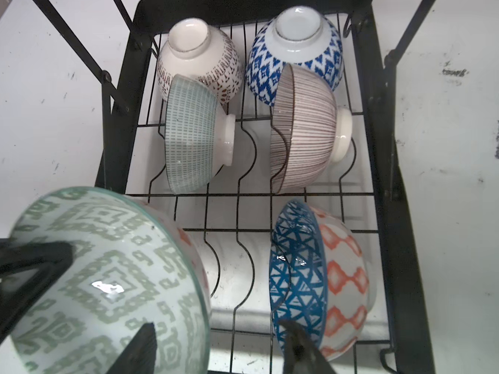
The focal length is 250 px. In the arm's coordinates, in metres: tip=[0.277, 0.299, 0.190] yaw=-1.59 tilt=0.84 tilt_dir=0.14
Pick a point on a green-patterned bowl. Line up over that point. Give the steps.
Green-patterned bowl: at (114, 290)
Going straight down, the gripper lands at: (247, 307)
Gap right in the image ≈ -0.080 m
Gap up in the image ≈ 0.016 m
Image right, in the arm's axes = (cos(yaw), sin(yaw)) = (cos(-1.59), sin(-1.59)) = (-0.019, -1.000)
Image up, in the arm's axes = (-sin(yaw), cos(yaw)) = (1.000, -0.019)
Move = gap right * image right + gap up * image up = -0.080 * (-0.019, -1.000) + 0.016 * (1.000, -0.019) = (0.018, 0.080) m
New position = tip + move = (0.277, 0.299) + (0.018, 0.080) = (0.295, 0.379) m
Length of the move = sqrt(0.018^2 + 0.080^2) = 0.082 m
Already lined up (within 0.02 m)? 0.082 >= 0.02, so no
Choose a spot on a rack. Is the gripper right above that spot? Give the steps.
Rack: at (404, 243)
Going straight down, the gripper lands at: (247, 307)
Gap right in the image ≈ 0.133 m
Gap up in the image ≈ 0.048 m
Image right, in the arm's axes = (cos(yaw), sin(yaw)) = (cos(-1.59), sin(-1.59)) = (-0.019, -1.000)
Image up, in the arm's axes = (-sin(yaw), cos(yaw)) = (1.000, -0.019)
Move = gap right * image right + gap up * image up = 0.133 * (-0.019, -1.000) + 0.048 * (1.000, -0.019) = (0.045, -0.134) m
New position = tip + move = (0.277, 0.299) + (0.045, -0.134) = (0.322, 0.165) m
Length of the move = sqrt(0.045^2 + (-0.134)^2) = 0.141 m
Lined up (within 0.02 m)? 0.141 >= 0.02, so no
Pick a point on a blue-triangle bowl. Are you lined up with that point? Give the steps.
Blue-triangle bowl: at (298, 281)
Going straight down, the gripper lands at: (247, 307)
Gap right in the image ≈ 0.052 m
Gap up in the image ≈ 0.023 m
Image right, in the arm's axes = (cos(yaw), sin(yaw)) = (cos(-1.59), sin(-1.59)) = (-0.019, -1.000)
Image up, in the arm's axes = (-sin(yaw), cos(yaw)) = (1.000, -0.019)
Move = gap right * image right + gap up * image up = 0.052 * (-0.019, -1.000) + 0.023 * (1.000, -0.019) = (0.022, -0.052) m
New position = tip + move = (0.277, 0.299) + (0.022, -0.052) = (0.299, 0.247) m
Length of the move = sqrt(0.022^2 + (-0.052)^2) = 0.056 m
Lined up (within 0.02 m)? 0.056 >= 0.02, so no
